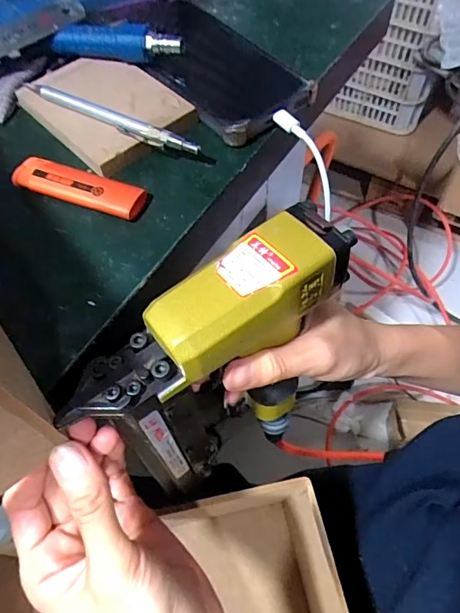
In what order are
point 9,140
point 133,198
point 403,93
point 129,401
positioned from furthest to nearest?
point 403,93 → point 9,140 → point 133,198 → point 129,401

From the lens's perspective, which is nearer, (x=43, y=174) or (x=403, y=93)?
(x=43, y=174)

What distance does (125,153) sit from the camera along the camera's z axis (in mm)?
285

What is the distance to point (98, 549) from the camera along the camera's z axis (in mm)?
197

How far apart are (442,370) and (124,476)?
227 mm

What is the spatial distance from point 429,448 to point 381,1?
40.6 centimetres

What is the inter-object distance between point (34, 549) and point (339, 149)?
1.119 meters

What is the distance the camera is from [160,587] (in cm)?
19.9

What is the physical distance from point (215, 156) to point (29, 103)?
136 millimetres

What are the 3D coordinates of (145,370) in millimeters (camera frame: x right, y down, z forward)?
(-37, 28, 199)

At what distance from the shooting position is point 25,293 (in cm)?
25.0

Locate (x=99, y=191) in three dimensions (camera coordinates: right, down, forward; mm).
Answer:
(-77, -68, 271)

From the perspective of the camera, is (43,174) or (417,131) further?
(417,131)

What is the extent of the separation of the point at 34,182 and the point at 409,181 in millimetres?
1045

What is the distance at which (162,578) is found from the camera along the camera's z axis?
0.202 metres

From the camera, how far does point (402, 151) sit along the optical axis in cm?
117.7

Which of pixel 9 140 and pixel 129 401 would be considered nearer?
pixel 129 401

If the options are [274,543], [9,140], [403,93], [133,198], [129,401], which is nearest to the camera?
[129,401]

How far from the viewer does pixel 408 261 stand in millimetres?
1046

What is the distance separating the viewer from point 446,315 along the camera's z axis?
41.20 inches

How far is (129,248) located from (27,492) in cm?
13.7

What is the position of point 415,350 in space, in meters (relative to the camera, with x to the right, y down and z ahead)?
(0.124, 0.030, 0.304)

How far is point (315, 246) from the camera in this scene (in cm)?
21.1
